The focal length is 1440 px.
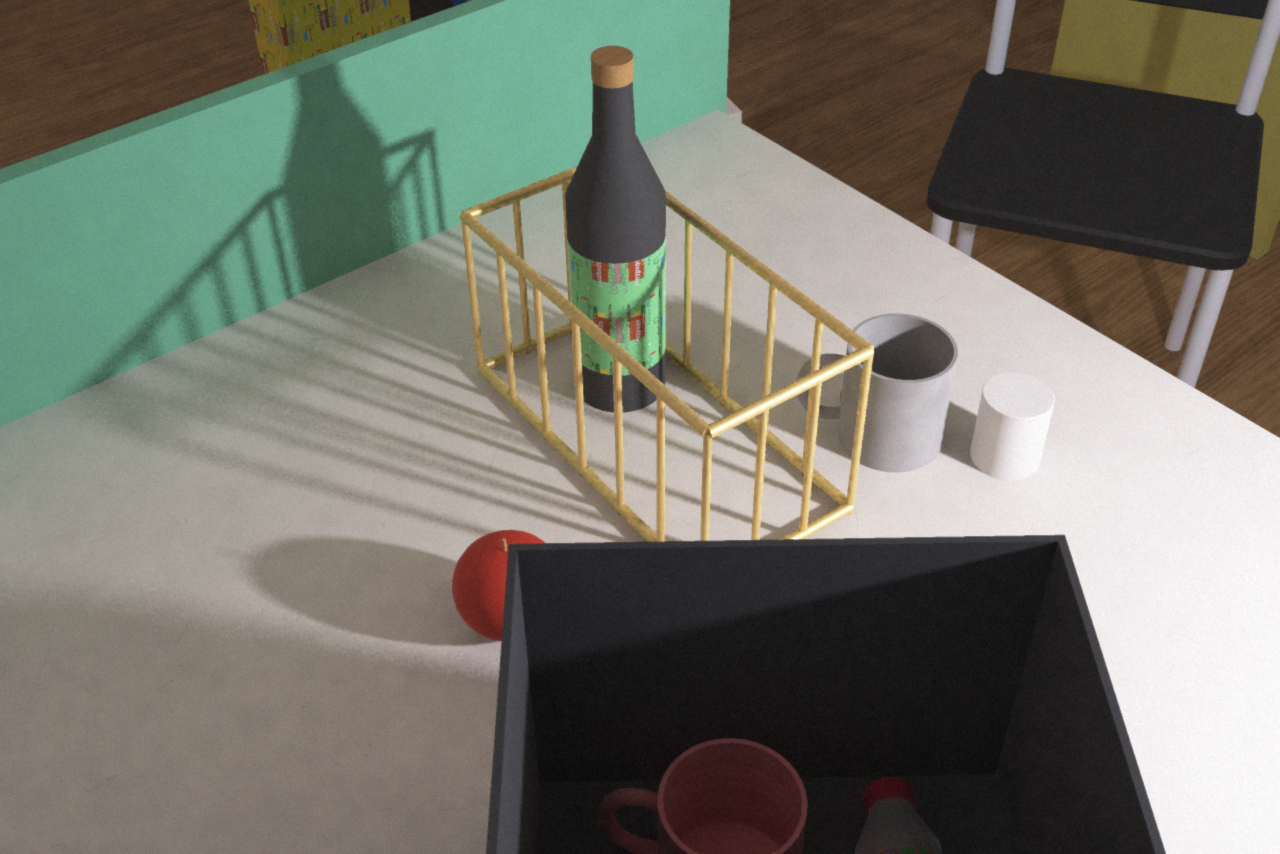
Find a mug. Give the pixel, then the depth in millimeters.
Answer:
(718,803), 878 millimeters

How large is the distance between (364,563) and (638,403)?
0.862ft

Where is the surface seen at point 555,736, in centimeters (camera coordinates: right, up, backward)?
(-5.2, -19.0, -88.7)

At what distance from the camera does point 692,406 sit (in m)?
1.19

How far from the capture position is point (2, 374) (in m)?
1.16

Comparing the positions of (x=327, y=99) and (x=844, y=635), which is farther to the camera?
(x=327, y=99)

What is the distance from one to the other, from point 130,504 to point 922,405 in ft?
2.00

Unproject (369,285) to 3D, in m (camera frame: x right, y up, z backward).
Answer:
(-0.247, 0.129, -1.317)

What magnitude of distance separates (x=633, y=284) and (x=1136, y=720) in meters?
0.47

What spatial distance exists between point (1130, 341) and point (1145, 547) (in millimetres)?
1540

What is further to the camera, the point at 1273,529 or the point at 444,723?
the point at 1273,529

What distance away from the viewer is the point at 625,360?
98.1 cm

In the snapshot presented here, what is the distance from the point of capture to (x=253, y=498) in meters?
1.11

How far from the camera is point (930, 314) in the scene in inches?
50.28

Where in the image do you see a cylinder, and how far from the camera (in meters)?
(1011,425), 1.085 meters

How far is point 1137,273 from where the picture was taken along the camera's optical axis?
2658mm

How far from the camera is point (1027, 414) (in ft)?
3.55

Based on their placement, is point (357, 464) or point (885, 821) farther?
point (357, 464)

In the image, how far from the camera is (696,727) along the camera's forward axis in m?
0.88
